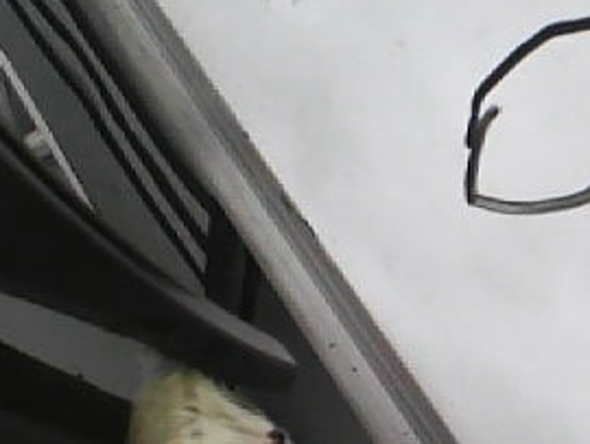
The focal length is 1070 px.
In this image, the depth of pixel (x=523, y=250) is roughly 24.8 cm.
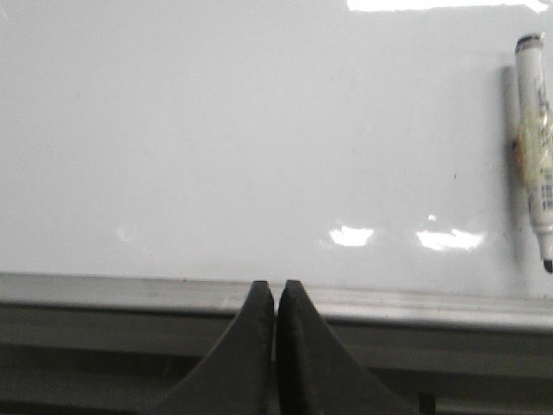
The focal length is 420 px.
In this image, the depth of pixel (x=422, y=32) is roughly 28.8 cm.
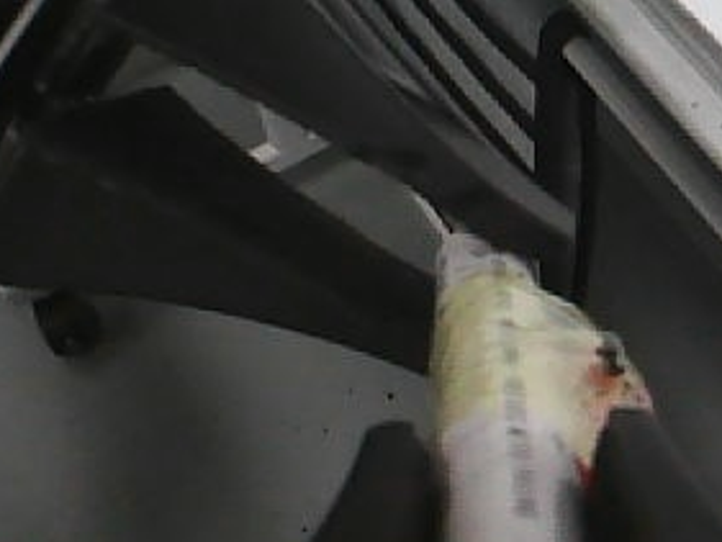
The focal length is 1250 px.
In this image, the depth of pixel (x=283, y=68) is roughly 16.0 cm.
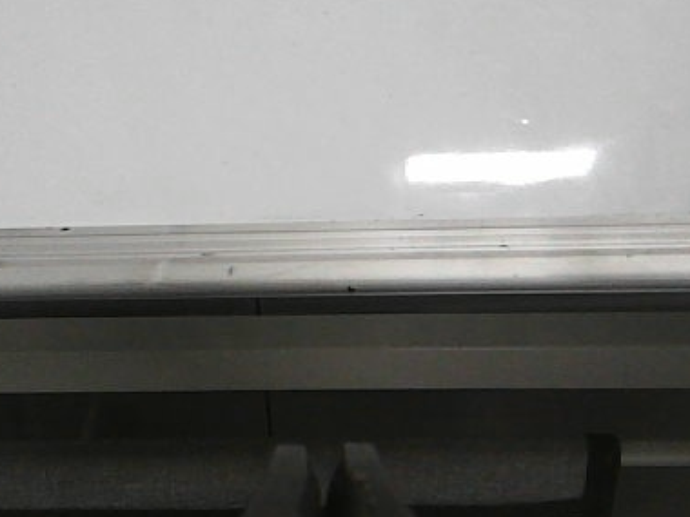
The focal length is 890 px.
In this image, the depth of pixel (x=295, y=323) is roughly 26.8 cm.
